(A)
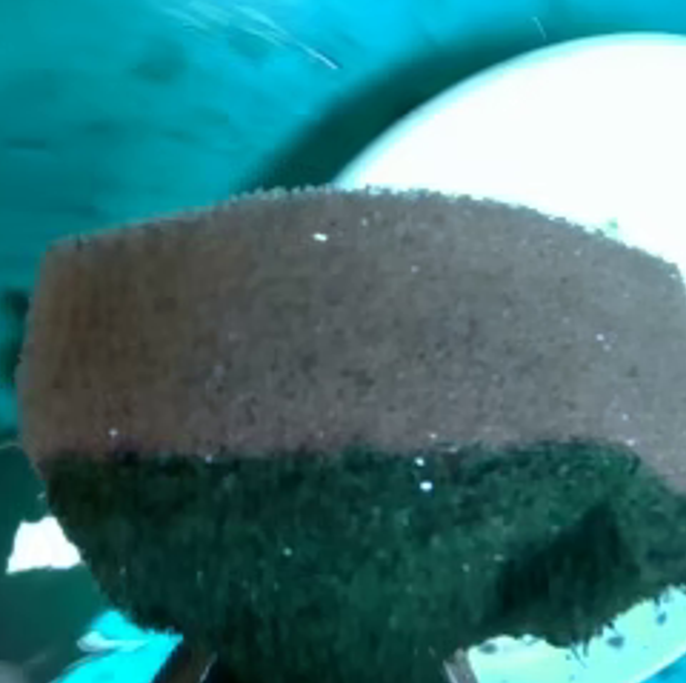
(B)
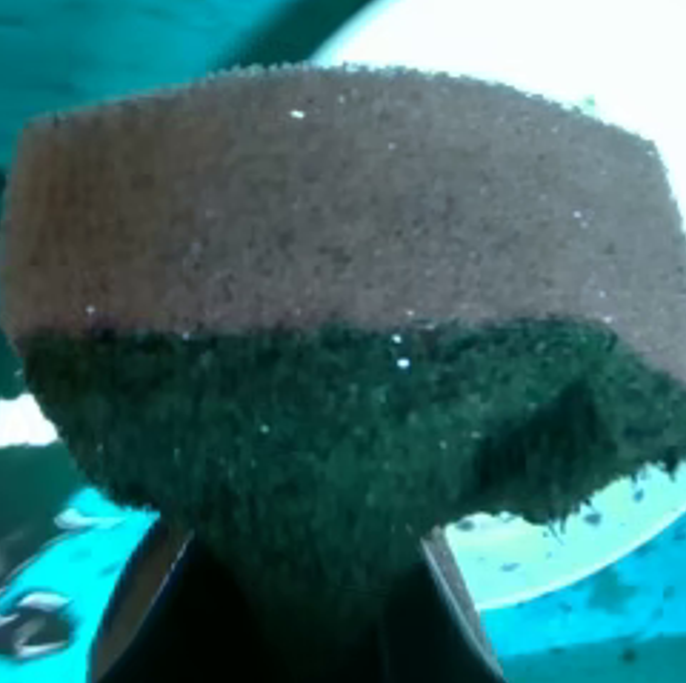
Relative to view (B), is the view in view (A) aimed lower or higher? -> Higher.
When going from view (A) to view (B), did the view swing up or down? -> Down.
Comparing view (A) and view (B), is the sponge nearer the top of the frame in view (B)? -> Yes.
